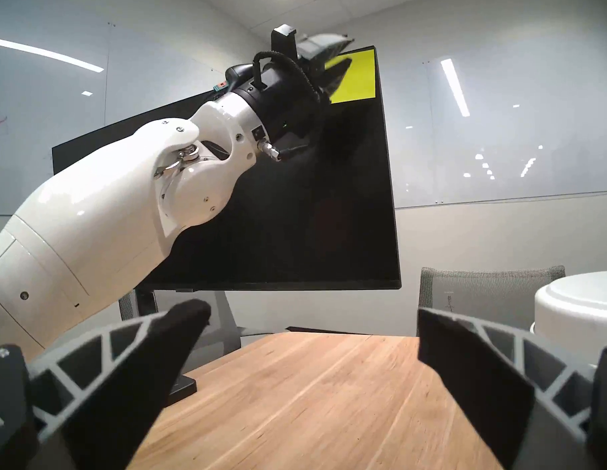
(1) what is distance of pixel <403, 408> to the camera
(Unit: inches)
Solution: 21.5 inches
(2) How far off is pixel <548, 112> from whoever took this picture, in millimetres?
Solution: 2145 millimetres
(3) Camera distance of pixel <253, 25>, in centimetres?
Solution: 301.5 centimetres
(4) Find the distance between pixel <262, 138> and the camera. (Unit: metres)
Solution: 0.330 metres
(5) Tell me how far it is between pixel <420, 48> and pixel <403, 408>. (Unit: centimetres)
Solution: 298.6 centimetres
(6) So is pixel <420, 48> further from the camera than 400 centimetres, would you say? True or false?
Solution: false
